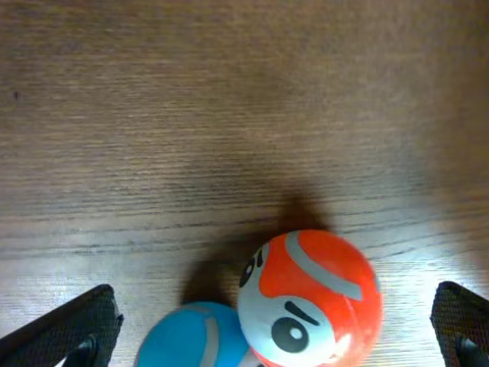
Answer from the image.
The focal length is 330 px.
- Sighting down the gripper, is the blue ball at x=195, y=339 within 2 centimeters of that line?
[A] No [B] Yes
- A
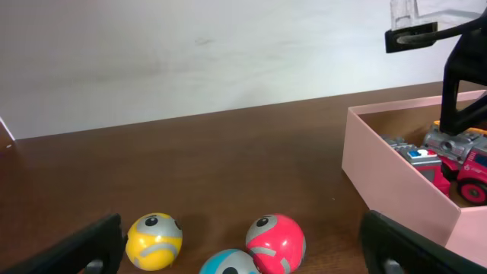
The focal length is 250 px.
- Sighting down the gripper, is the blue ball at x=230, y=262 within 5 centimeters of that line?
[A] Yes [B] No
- B
